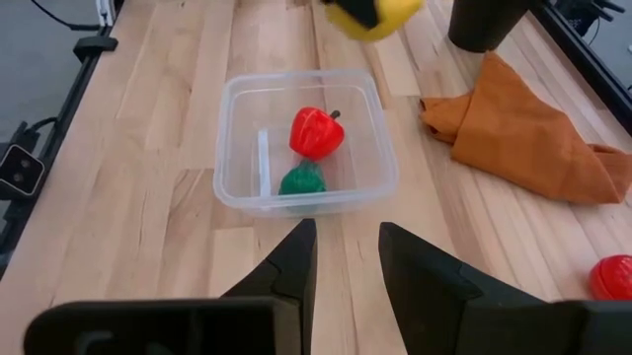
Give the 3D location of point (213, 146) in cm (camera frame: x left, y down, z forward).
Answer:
(12.4, -4.3, 39.5)

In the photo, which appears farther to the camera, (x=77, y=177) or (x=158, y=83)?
(x=158, y=83)

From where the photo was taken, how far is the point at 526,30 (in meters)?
0.54

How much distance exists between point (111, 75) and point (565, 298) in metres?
0.62

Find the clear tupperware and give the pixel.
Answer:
[303,143]

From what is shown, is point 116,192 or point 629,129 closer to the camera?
point 116,192

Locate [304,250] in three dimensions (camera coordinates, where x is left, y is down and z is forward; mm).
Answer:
(3, 18, 81)

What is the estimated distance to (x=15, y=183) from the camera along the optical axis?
326 millimetres

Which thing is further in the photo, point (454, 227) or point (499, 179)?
point (499, 179)

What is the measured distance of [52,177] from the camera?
367mm

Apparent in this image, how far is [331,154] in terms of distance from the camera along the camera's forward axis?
1.280 ft

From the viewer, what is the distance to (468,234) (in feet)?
1.11

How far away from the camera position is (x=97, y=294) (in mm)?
299

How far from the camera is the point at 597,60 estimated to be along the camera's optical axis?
470 mm

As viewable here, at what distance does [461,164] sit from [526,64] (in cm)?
24.2

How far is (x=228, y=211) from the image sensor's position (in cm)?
34.8

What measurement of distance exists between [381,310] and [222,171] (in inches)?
7.64

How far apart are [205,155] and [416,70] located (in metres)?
0.33
